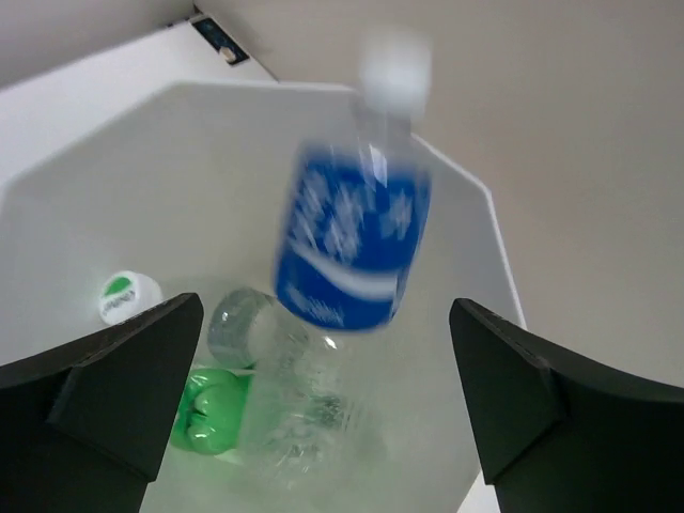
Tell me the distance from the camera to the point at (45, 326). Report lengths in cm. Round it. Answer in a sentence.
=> The point at (45, 326) has a depth from the camera of 20 cm.
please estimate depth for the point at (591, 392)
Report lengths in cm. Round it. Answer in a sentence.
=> In camera coordinates, the point at (591, 392) has a depth of 7 cm.
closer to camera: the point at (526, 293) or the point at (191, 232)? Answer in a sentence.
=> Between the point at (526, 293) and the point at (191, 232), the lens is nearest to the point at (191, 232).
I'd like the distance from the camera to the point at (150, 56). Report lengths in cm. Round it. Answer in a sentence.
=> The depth at the point at (150, 56) is 61 cm.
